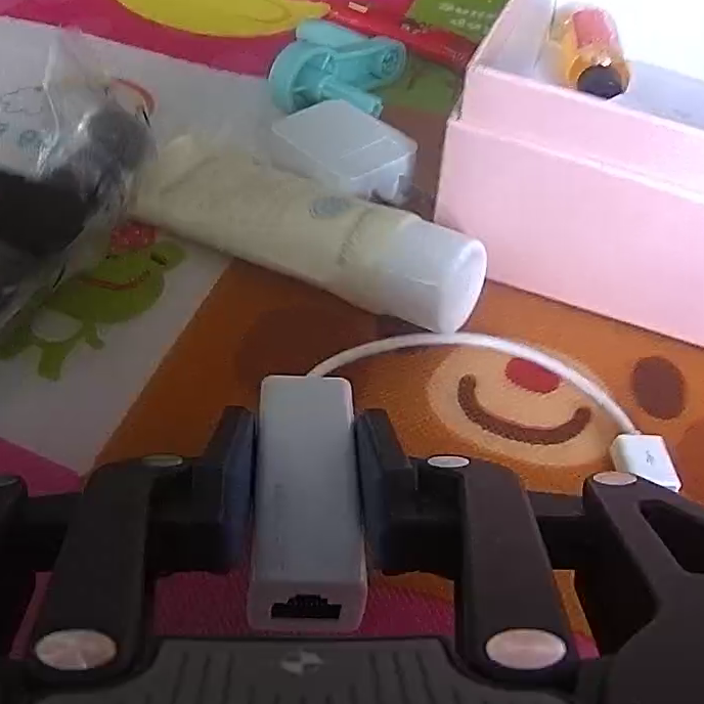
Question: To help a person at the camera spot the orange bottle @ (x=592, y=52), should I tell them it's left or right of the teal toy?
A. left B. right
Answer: B.

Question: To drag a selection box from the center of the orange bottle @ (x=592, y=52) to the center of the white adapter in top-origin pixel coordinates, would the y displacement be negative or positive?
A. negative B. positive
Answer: B.

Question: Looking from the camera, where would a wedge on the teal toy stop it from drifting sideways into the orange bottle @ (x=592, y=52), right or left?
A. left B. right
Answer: B.

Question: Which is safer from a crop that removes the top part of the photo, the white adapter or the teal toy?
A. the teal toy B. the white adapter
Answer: B.

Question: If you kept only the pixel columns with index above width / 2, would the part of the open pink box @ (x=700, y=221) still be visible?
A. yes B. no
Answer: A.

